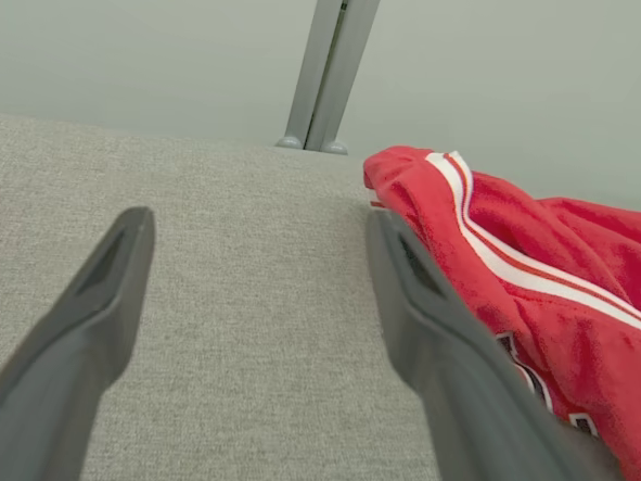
Check which of the surface at (619, 241) and the surface at (117, 124) is farther from the camera. Answer in a sentence.
=> That would be the surface at (117, 124).
Estimate how far the surface at (290, 157) lies from the surface at (619, 241) in the physical scene. Tell me briefly.
=> 222 mm
Compare the depth of the surface at (290, 157) and the surface at (181, 43). Which is farther? Answer in a sentence.
=> The more distant is the surface at (181, 43).
Distance of the surface at (553, 268) from the lens? Answer in a sentence.
=> I'd say 262 mm.
Estimate depth: the surface at (203, 40). Tell me briefly.
=> Close to 639 mm.
At what distance from the camera does the surface at (327, 205) appear? Tell me briefly.
=> Approximately 359 mm.
How far apart are the surface at (181, 43) and the surface at (203, 40) in real space, point to point? Answer in a sentence.
=> The distance is about 28 mm.
